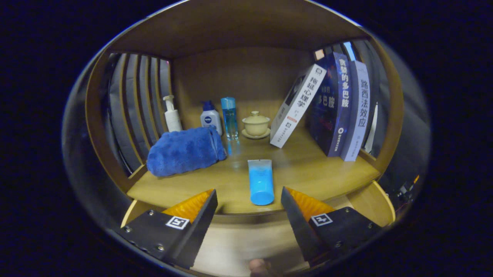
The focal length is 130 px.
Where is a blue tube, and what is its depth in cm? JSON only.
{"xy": [260, 181], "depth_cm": 17.1}
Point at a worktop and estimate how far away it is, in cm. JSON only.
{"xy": [308, 173], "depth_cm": 22.8}
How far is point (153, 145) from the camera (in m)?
0.269
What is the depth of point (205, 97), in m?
0.401
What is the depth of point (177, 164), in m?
0.219
